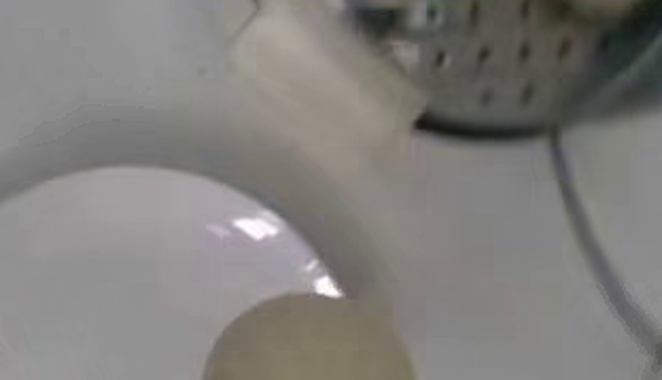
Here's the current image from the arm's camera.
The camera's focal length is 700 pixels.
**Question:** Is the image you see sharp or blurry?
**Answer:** The image is blurry.

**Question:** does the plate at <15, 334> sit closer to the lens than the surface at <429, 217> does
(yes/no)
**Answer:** yes

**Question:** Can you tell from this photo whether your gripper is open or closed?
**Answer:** No, the photo doesn't clearly show whether my gripper is open or closed.

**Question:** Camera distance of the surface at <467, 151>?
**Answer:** The surface at <467, 151> is at a depth of 551 millimetres.

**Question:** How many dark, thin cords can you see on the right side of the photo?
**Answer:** There is one dark, thin cord.

